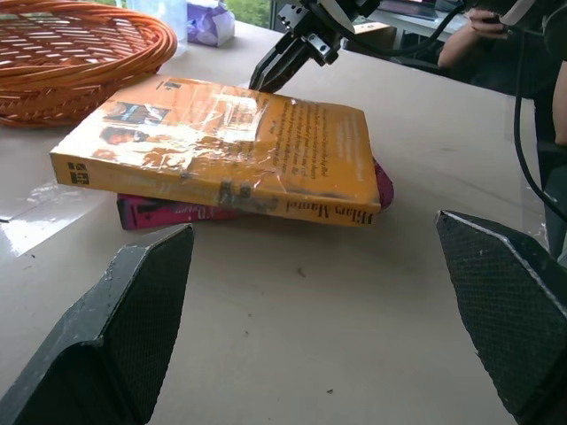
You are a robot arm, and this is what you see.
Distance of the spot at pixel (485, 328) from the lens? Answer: approx. 7.7 cm
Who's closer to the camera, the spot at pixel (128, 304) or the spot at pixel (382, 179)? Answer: the spot at pixel (128, 304)
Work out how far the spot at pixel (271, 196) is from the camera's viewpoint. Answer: approx. 22.6 cm
